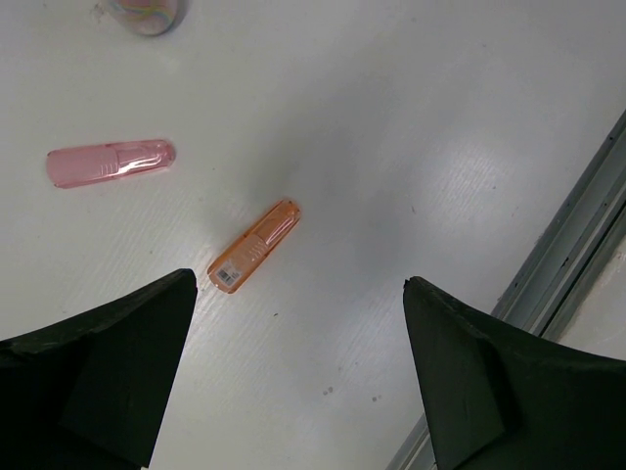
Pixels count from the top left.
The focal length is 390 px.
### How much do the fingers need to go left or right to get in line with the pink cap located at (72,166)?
left: 17 centimeters

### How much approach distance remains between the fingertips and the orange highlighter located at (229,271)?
approximately 8 centimeters

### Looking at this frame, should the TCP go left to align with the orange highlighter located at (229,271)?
yes

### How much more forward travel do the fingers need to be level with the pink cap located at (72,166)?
approximately 13 centimeters

